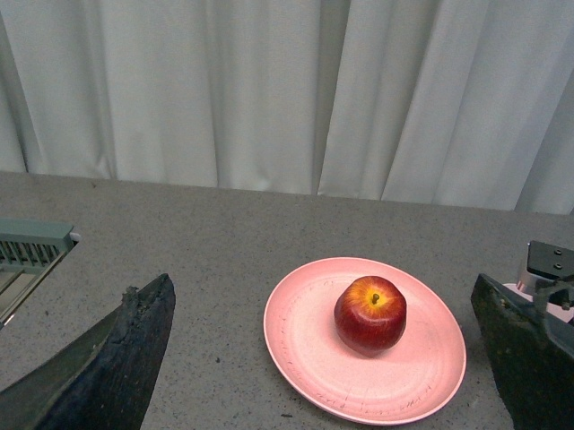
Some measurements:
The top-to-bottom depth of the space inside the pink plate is 23 mm.
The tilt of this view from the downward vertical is 57°.
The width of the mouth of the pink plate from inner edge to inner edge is 212 mm.
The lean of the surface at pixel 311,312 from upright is 85°.
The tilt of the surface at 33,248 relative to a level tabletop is 87°.
